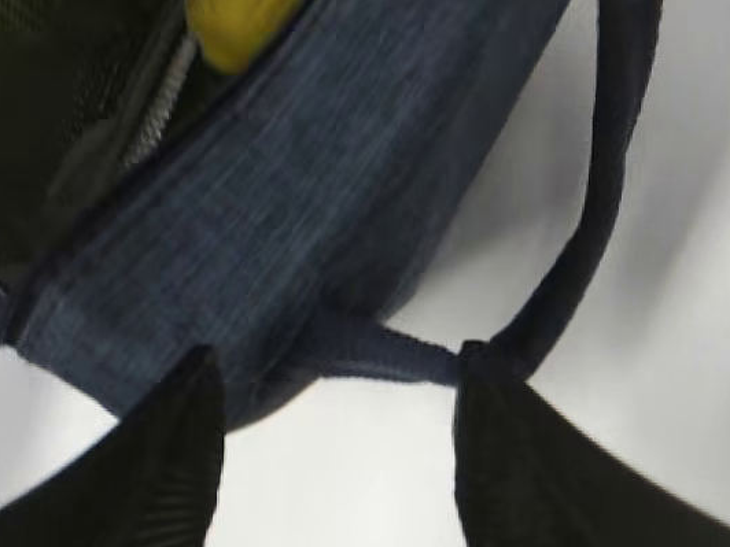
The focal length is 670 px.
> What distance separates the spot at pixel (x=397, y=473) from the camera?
It's roughly 29.3 centimetres from the lens.
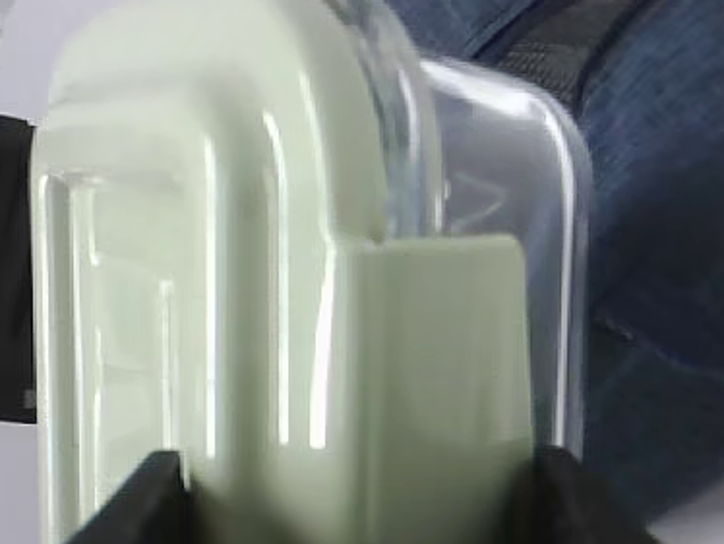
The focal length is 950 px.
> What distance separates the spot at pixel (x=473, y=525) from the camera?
It's roughly 9.3 centimetres from the lens.
